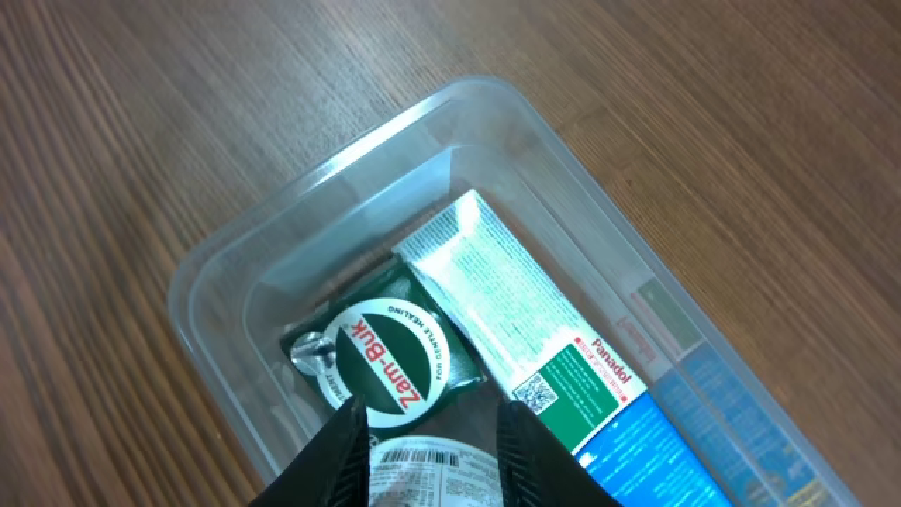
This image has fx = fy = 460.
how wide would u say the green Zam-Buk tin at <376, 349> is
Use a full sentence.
For the green Zam-Buk tin at <376, 349>, the width is 60 mm.
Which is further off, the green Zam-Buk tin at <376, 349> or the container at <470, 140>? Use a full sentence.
Of the green Zam-Buk tin at <376, 349> and the container at <470, 140>, the more remote from the camera is the container.
